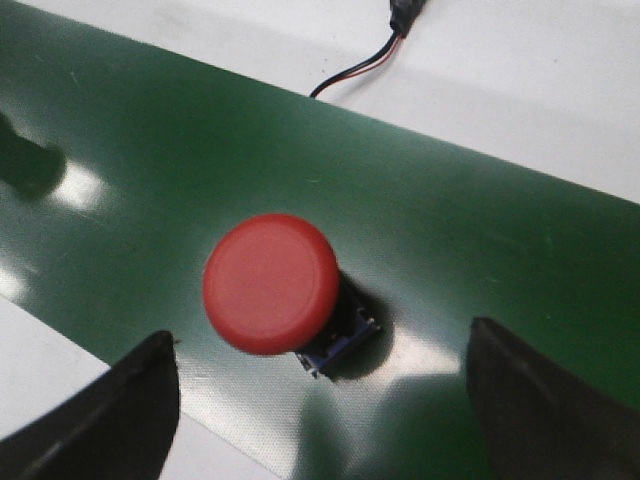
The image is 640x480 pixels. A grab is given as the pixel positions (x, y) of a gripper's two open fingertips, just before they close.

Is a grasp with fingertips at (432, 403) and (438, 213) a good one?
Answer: No

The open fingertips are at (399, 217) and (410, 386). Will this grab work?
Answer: No

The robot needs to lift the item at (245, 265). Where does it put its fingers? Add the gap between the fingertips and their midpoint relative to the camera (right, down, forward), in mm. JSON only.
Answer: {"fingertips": [[242, 387], [349, 219]], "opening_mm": 59, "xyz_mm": [-6, 22, 149]}

